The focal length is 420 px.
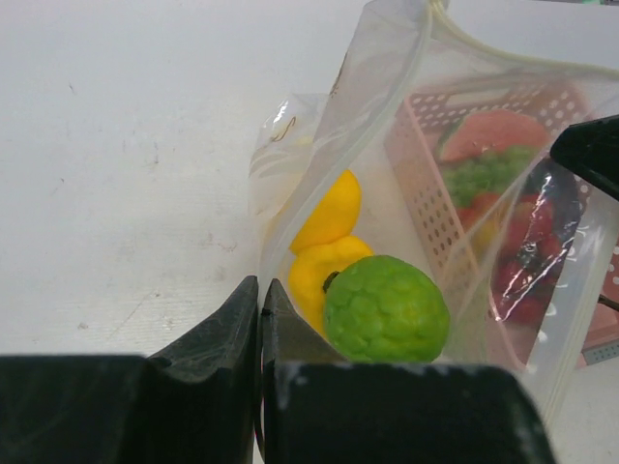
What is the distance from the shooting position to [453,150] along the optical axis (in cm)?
48.5

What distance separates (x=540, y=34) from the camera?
0.64 meters

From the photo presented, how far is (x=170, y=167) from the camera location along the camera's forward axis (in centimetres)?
44.5

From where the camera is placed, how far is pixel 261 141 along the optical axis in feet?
1.53

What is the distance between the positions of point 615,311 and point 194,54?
56.4cm

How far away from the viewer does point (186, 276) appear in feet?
1.33

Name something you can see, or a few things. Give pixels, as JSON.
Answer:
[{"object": "yellow bell pepper", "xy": [317, 277]}, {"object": "yellow lemon", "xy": [332, 208]}]

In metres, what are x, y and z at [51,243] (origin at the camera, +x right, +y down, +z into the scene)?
(-0.254, 0.011, 0.392)

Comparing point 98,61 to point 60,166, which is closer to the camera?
point 60,166

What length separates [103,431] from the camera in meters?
0.03

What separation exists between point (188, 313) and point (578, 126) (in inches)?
13.41

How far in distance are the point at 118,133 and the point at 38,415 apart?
47.6 centimetres

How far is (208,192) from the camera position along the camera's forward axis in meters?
0.44

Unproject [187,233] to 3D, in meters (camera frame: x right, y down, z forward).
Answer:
(-0.126, 0.002, 0.423)

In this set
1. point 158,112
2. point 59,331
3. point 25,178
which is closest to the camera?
point 59,331

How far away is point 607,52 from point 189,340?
0.79m

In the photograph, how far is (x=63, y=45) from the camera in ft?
1.56

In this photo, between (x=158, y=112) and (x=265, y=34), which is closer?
(x=158, y=112)
